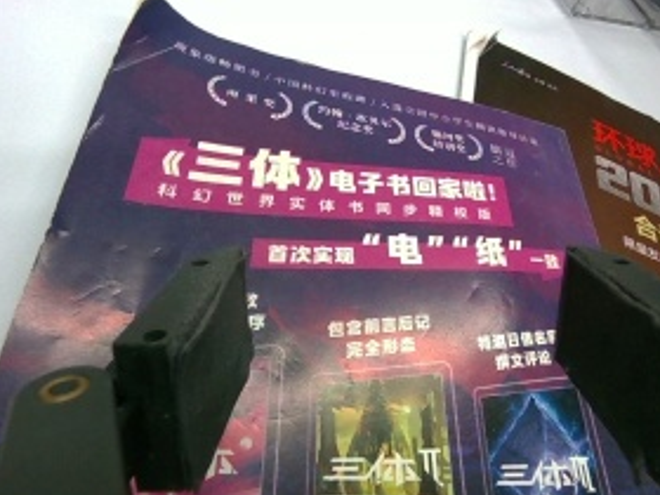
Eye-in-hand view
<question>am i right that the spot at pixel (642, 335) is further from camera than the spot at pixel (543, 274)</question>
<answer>No</answer>
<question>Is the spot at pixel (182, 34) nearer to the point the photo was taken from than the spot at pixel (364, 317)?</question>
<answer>No</answer>
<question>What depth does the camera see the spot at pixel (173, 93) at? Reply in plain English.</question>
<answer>The spot at pixel (173, 93) is at a depth of 17.2 cm.</answer>
